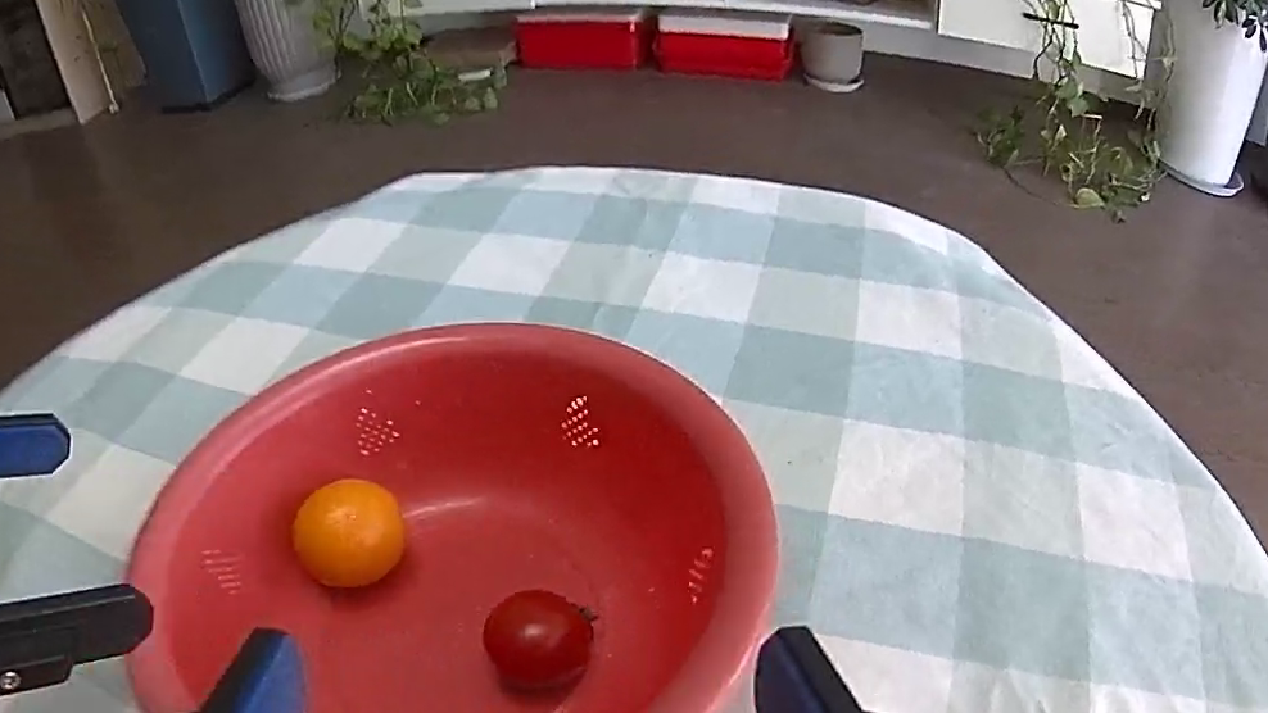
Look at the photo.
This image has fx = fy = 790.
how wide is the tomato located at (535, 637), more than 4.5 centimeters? No
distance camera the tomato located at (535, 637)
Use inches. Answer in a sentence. The estimated depth of the tomato located at (535, 637) from the camera is 9.1 inches.
